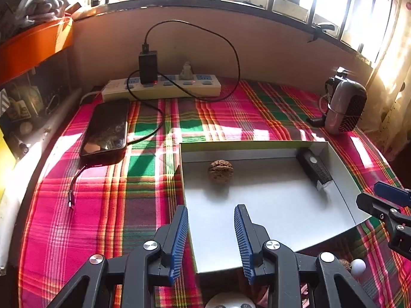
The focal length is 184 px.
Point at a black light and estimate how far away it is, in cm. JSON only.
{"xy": [315, 167], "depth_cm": 23.5}
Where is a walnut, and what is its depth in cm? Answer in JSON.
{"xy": [221, 171], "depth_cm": 21.2}
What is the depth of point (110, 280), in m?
0.060
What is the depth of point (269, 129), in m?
0.325
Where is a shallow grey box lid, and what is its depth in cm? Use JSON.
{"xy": [270, 214], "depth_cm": 20.2}
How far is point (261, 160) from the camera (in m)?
0.260
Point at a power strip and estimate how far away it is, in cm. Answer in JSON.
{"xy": [163, 86], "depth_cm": 34.6}
